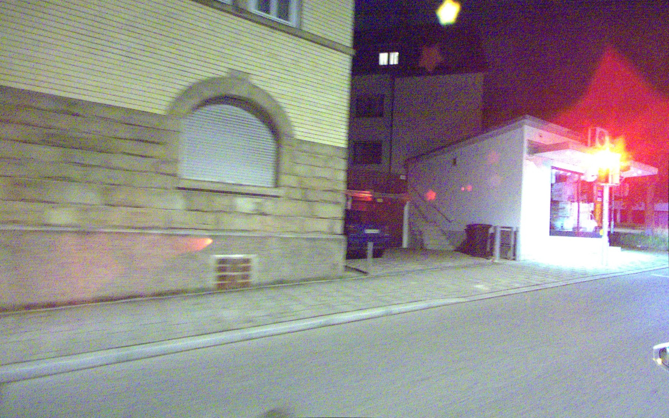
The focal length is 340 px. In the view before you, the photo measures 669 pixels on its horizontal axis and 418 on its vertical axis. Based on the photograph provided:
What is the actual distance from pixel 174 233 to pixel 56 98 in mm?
2388

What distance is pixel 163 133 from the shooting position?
18.0ft

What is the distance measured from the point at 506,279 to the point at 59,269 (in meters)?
7.93

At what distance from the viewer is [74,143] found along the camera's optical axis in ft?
16.1

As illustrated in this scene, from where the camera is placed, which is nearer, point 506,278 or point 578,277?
point 506,278

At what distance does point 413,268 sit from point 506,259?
3.59 meters

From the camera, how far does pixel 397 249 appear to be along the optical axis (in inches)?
475

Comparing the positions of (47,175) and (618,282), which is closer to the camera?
(47,175)

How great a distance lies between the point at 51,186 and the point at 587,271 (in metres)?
11.0

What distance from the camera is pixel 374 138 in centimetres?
2022

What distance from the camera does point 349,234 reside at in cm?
943

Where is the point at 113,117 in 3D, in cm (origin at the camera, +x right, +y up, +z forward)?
(-336, 137, 516)

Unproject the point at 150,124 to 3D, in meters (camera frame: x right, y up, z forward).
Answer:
(-2.94, 1.31, 5.39)

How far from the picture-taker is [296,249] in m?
6.65

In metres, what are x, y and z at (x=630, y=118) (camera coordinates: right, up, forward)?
(14.27, 4.33, 16.69)

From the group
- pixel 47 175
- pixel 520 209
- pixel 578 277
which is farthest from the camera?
pixel 520 209

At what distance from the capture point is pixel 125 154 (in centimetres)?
524

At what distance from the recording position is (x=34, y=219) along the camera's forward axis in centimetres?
472

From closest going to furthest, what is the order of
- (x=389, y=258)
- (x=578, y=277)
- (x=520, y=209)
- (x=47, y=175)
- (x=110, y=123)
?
(x=47, y=175) → (x=110, y=123) → (x=578, y=277) → (x=389, y=258) → (x=520, y=209)

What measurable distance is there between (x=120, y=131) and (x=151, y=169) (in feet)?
2.20

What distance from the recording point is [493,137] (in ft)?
38.6

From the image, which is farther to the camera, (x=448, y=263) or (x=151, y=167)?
(x=448, y=263)

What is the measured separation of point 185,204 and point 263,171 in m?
1.54
